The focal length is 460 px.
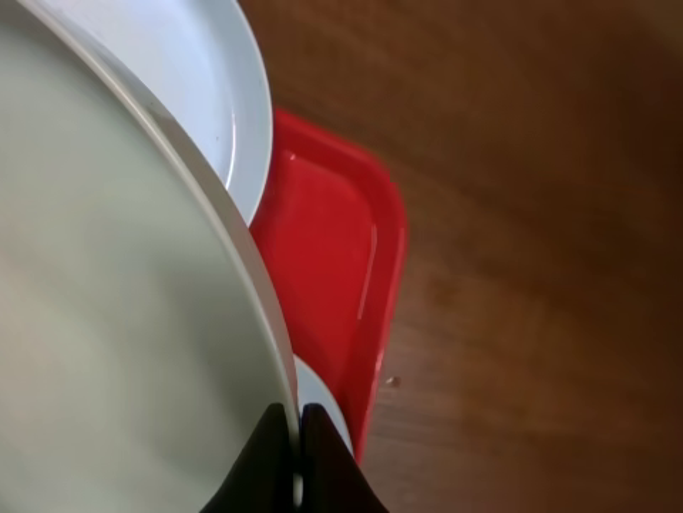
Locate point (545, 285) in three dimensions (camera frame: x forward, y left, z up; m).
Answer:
(0.381, -0.159, -0.023)

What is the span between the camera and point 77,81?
0.085 metres

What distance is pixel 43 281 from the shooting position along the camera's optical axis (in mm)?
104

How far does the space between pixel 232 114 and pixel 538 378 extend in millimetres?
306

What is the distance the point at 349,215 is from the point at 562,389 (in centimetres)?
24.5

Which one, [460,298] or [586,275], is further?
[586,275]

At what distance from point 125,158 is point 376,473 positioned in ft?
0.851

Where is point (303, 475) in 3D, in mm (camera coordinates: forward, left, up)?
(75, 6, -36)

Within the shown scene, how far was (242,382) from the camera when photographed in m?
0.099

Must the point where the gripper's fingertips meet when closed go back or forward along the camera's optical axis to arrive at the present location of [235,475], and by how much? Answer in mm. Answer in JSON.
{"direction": "back", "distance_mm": 31}

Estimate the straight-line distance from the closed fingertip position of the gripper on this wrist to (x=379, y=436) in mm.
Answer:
212

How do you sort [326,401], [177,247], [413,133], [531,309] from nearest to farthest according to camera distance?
[177,247] < [326,401] < [413,133] < [531,309]

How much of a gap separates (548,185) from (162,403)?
358 mm

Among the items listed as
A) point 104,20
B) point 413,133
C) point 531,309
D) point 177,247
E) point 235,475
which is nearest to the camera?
point 235,475

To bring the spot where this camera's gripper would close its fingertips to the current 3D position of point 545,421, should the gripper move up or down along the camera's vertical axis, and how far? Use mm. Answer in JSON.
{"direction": "down", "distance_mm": 94}

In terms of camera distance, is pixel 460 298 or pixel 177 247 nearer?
pixel 177 247

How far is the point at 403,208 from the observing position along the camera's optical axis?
282mm

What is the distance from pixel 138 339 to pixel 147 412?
2.1cm

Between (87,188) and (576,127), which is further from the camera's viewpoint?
(576,127)

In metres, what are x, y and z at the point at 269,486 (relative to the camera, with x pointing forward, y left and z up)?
(0.061, 0.010, -0.031)

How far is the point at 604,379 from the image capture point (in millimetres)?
423

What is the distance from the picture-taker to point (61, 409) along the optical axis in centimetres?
11.8

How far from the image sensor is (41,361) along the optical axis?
113 millimetres

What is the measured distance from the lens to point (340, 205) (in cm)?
27.3

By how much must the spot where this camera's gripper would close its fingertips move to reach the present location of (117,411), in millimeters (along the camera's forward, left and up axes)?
(19, 48, -5)

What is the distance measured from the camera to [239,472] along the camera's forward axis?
6.4cm

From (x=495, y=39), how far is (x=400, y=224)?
7.03 inches
